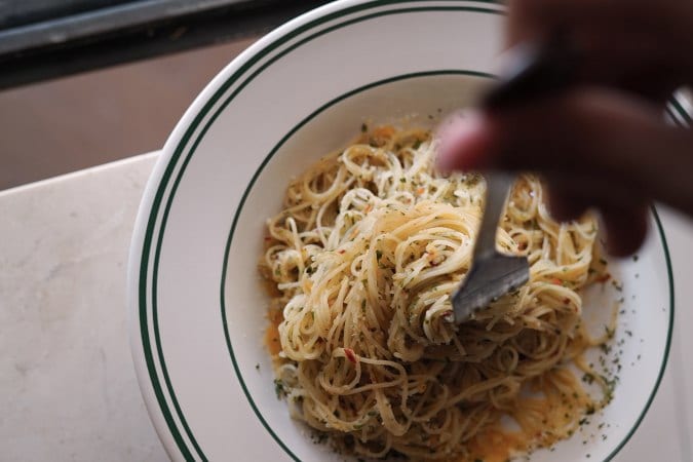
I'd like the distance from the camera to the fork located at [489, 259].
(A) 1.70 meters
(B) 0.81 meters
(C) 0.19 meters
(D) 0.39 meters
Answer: (D) 0.39 meters
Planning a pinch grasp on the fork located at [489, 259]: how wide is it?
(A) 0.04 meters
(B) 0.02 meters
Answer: (B) 0.02 meters
